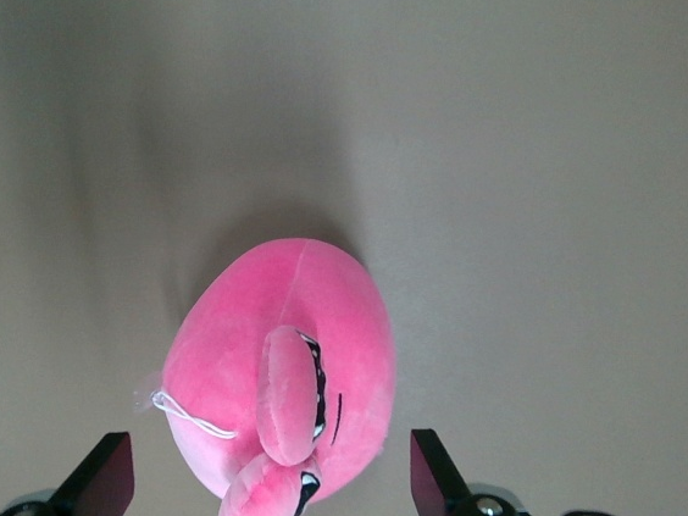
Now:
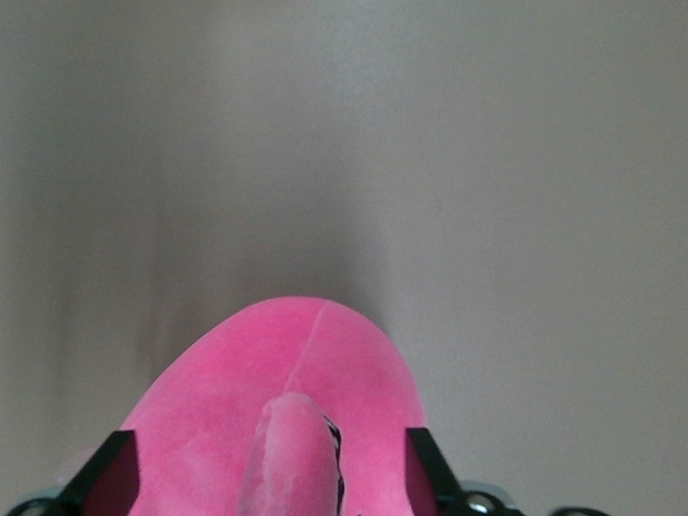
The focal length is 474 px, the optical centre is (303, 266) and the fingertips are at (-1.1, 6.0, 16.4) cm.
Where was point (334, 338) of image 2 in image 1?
[313, 276]
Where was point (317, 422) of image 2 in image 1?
[301, 346]
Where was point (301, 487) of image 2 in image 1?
[292, 385]
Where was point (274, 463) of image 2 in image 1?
[275, 373]
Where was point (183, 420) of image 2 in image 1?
[213, 346]
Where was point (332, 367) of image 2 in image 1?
[313, 299]
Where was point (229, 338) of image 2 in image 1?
[236, 282]
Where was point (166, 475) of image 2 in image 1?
[208, 382]
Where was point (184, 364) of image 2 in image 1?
[206, 304]
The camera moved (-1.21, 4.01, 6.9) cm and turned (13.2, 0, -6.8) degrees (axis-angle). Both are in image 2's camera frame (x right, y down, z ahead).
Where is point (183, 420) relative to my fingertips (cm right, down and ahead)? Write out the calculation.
Match in image 1: (213, 346)
Lens distortion: small
Corrected for the turn = (213, 346) rotated by (-13.2, 0, 6.8) degrees = (191, 452)
Parallax in y = 452 − 420 = 32 px
Pixels from centre = 452 − 266 = 186 px
Depth = (focal length × move down − pixels from centre × move ahead) / parallax = (474 × 4.01 − 186 × 6.9) / 32 = (1900.74 − 1283.4) / 32 = 617.34 / 32 = 19.3 cm
Right of the camera = (x − centre x) × depth / focal length = (183 − 303) × 19.3 / 474 = -4.9 cm
Down from the camera = (y − centre y) × depth / focal length = (420 − 266) × 19.3 / 474 = 6.3 cm
From the fingertips = (right, down, depth) − fingertips = (-4.9, 6.3, 19.3) − (-1.1, 6.0, 16.4) = (-3.8, 0.3, 2.9) cm
Between the fingers? no
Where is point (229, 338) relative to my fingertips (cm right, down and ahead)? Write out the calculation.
Match in image 1: (236, 282)
Lens distortion: small
Corrected for the turn = (236, 282) rotated by (-13.2, 0, 6.8) degrees = (226, 385)
Parallax in y = 385 − 338 = 47 px
Pixels from centre = 385 − 266 = 119 px
Depth = (focal length × move down − pixels from centre × move ahead) / parallax = (474 × 4.01 − 119 × 6.9) / 47 = (1900.74 − 821.1) / 47 = 1079.64 / 47 = 23.0 cm
Right of the camera = (x − centre x) × depth / focal length = (229 − 303) × 23.0 / 474 = -3.6 cm
Down from the camera = (y − centre y) × depth / focal length = (338 − 266) × 23.0 / 474 = 3.5 cm
From the fingertips = (right, down, depth) − fingertips = (-3.6, 3.5, 23.0) − (-1.1, 6.0, 16.4) = (-2.5, -2.5, 6.6) cm
Between the fingers? no
